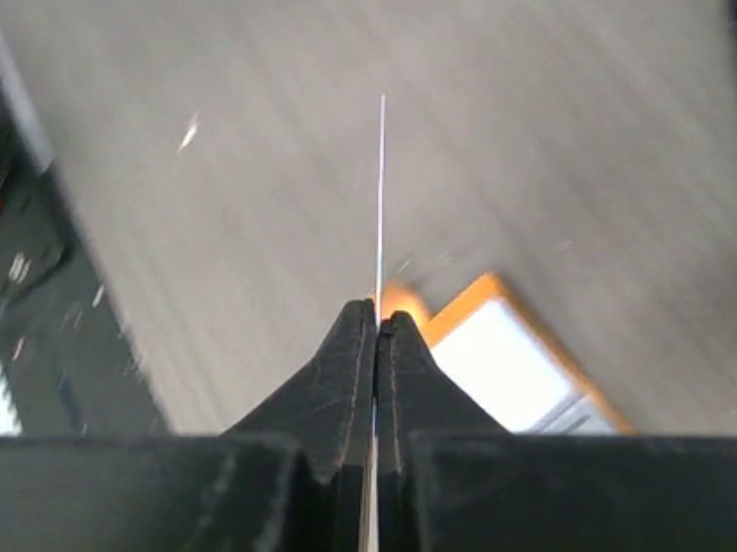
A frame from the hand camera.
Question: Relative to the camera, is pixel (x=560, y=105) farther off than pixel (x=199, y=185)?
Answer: no

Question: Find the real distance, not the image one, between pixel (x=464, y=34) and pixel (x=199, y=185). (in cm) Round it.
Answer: 18 centimeters

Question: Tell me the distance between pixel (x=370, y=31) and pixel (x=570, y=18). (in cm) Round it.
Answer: 11 centimeters

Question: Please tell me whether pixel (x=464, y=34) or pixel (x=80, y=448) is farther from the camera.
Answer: pixel (x=464, y=34)

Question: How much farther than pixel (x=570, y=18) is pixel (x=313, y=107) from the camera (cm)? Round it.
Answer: 5 centimeters

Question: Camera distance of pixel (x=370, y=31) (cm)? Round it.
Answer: 39 centimeters

